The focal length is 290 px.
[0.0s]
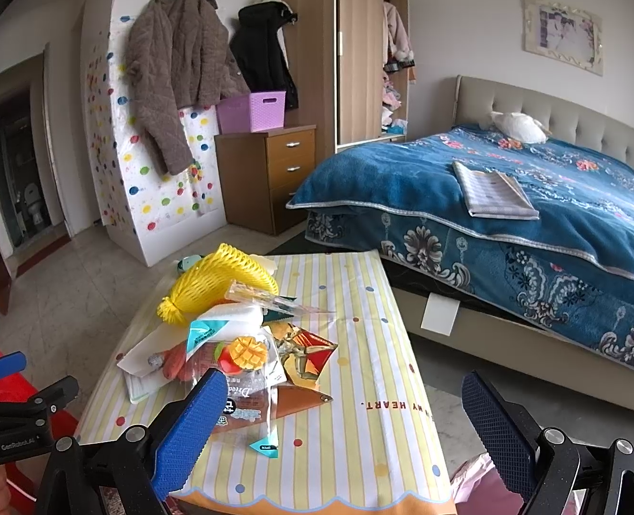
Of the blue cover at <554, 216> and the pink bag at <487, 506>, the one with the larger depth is the blue cover.
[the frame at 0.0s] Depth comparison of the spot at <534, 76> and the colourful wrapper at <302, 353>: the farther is the spot at <534, 76>.
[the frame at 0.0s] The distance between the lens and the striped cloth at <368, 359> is 35.6 centimetres.
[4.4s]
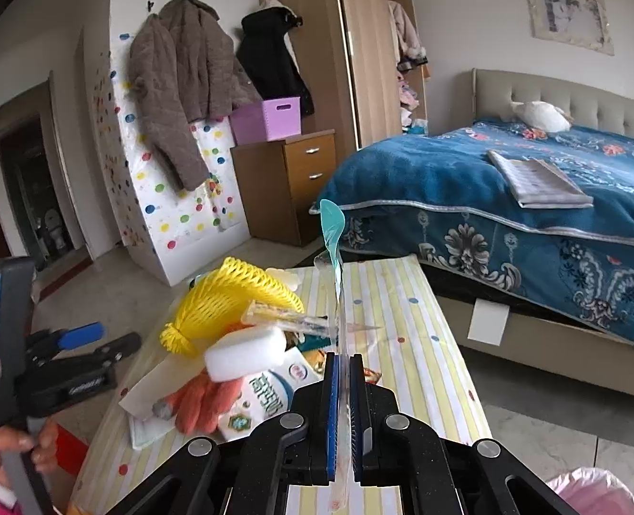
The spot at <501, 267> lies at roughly 47.5 centimetres from the camera.
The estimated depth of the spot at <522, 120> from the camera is 141.9 centimetres.
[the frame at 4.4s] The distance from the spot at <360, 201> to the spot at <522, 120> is 170.4 centimetres.
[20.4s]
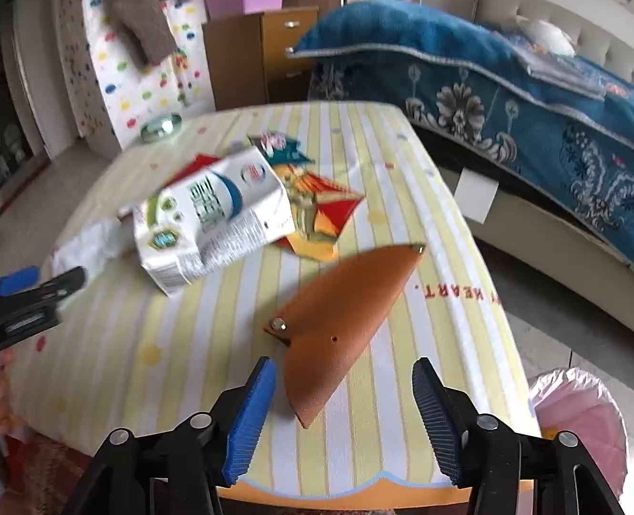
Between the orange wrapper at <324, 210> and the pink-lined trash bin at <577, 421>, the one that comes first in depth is the orange wrapper.
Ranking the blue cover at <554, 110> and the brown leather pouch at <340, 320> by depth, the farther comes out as the blue cover.
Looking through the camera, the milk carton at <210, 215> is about 18.4 centimetres away.
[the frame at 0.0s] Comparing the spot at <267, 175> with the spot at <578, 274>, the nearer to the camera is the spot at <578, 274>.
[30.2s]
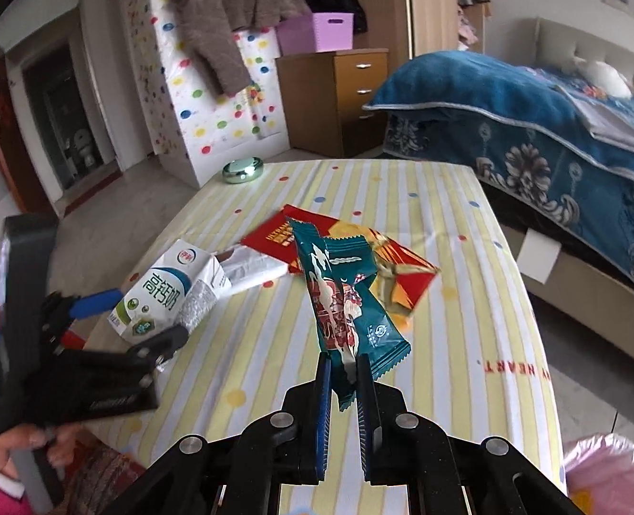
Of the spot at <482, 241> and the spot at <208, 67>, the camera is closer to the spot at <482, 241>.
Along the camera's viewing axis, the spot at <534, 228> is 46.0 centimetres out.
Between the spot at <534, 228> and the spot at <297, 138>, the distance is 141.2 centimetres.
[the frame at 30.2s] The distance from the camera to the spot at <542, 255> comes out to 45.9 centimetres.
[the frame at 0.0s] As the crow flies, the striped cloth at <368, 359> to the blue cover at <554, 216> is 45.4 centimetres.
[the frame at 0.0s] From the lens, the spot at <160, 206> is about 142.0 centimetres away.
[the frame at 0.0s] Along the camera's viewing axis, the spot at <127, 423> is 26.4 centimetres out.
